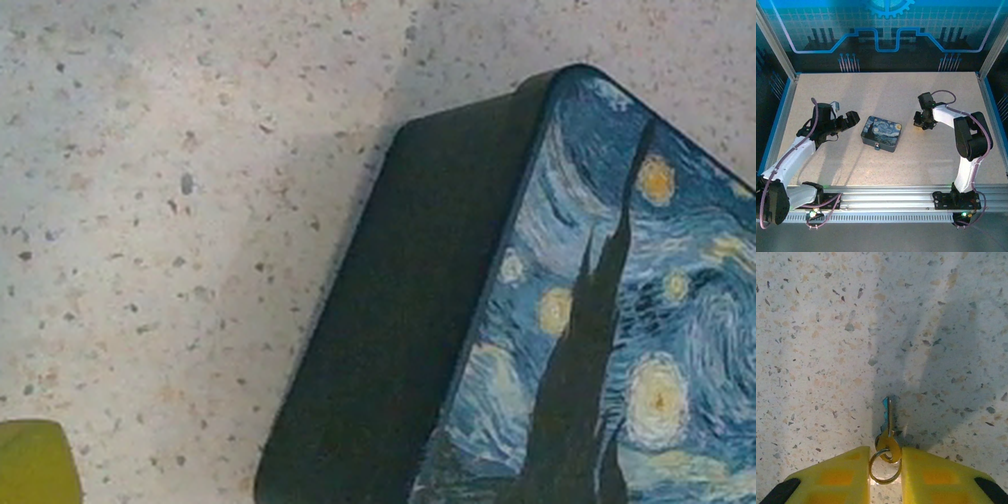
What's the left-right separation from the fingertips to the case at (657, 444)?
Right: 3.6 centimeters.
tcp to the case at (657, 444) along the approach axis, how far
9.3 centimeters.
